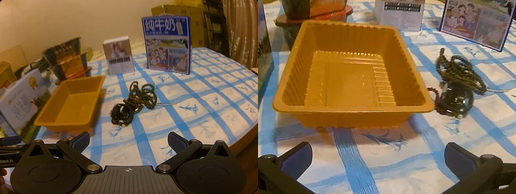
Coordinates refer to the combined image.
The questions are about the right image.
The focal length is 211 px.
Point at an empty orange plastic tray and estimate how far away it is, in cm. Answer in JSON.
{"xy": [353, 77], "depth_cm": 40.4}
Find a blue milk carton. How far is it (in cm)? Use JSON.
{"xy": [480, 1], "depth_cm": 54.3}
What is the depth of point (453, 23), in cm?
62.1
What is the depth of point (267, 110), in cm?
32.4
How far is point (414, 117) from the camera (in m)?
0.34
